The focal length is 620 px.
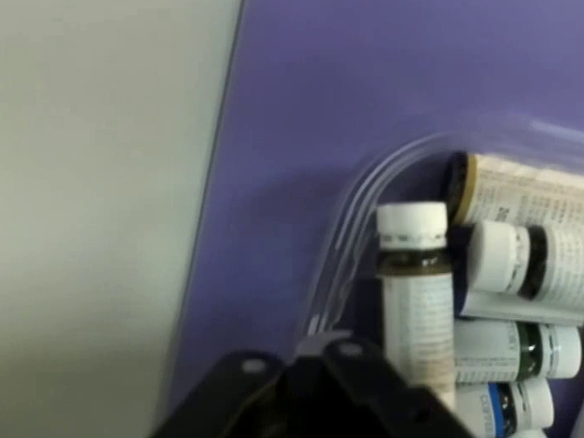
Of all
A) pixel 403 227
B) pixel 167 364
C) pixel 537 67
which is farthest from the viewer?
pixel 167 364

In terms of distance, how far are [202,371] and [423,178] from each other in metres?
0.114

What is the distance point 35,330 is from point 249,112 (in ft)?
0.386

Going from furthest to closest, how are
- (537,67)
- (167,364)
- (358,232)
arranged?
(167,364) > (358,232) > (537,67)

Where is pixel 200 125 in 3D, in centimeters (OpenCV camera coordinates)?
(-3.0, -3.1, 21.6)

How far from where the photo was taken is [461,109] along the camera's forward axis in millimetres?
204

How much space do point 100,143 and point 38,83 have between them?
0.026 metres

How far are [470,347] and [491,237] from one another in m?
0.045

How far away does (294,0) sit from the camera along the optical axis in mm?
200

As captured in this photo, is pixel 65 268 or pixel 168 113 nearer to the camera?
pixel 168 113

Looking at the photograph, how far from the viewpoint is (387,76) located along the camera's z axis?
204 mm

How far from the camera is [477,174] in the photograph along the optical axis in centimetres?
19.5

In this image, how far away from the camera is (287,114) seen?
0.693 feet

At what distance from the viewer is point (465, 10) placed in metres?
0.195

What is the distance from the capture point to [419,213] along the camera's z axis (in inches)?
6.48

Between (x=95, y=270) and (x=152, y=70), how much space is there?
0.076 metres

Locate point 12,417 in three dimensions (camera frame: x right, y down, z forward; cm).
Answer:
(-11.0, 7.9, 26.0)

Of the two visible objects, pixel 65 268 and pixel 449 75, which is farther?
pixel 65 268

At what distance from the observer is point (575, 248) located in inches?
7.00

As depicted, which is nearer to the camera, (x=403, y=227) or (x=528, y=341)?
(x=403, y=227)

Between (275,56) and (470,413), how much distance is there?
0.140 metres

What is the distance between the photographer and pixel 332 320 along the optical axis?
233mm

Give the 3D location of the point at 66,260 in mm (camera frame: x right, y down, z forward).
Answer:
(-80, 15, 236)
